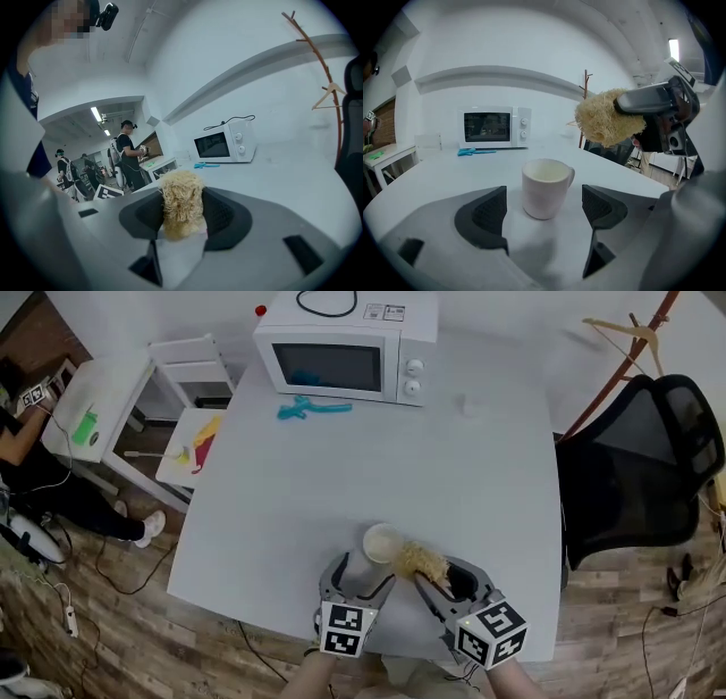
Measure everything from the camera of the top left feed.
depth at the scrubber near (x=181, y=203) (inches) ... 3.8
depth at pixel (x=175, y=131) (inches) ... 64.6
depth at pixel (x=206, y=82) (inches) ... 30.4
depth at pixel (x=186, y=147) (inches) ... 60.0
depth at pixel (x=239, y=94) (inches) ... 27.1
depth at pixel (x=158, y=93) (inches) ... 56.6
